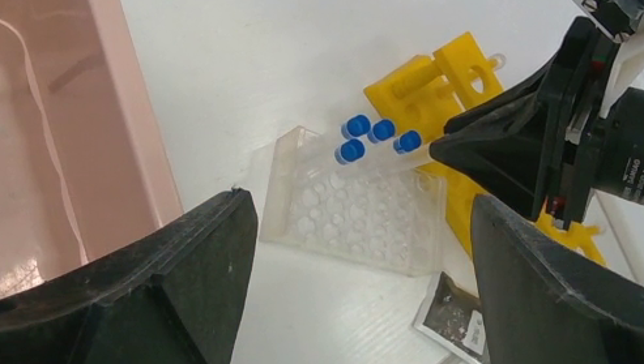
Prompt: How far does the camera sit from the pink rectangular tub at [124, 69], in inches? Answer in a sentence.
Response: From the lens, the pink rectangular tub at [124, 69] is about 8.6 inches away.

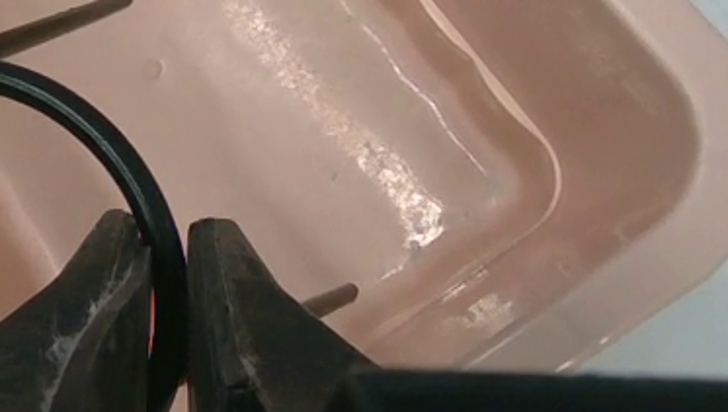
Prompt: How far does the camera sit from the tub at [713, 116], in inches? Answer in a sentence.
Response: From the lens, the tub at [713, 116] is about 6.3 inches away.

